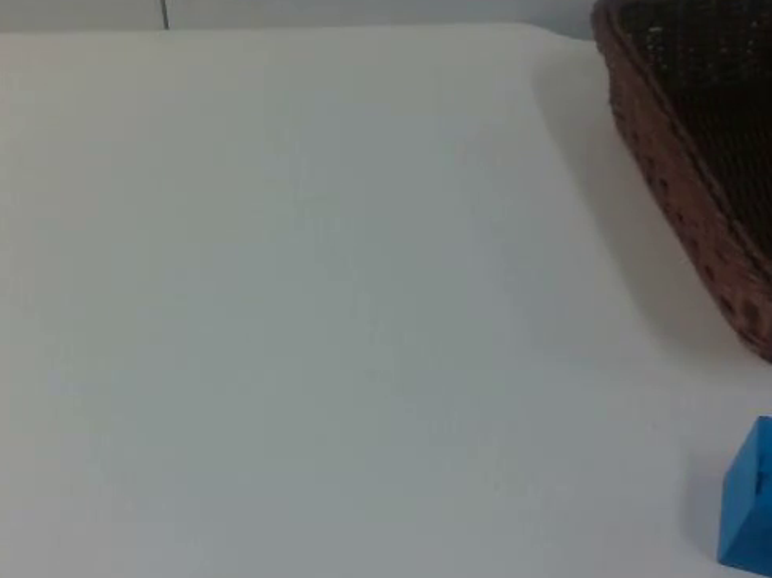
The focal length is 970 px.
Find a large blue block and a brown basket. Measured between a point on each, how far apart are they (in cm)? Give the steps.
Large blue block: pixel (745, 527), depth: about 41.9 cm
Brown basket: pixel (688, 53), depth: about 65.0 cm
Gap in the image plane: about 29.0 cm
Depth gap = 65.0 - 41.9 = 23.1 cm
Straight-line distance = sqrt(gap in the image plane^2 + depth gap^2) = sqrt(29.0^2 + 23.1^2) = 37.1 cm
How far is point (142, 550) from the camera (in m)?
0.46
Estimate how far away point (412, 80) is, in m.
0.70
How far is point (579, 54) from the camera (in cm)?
71.2
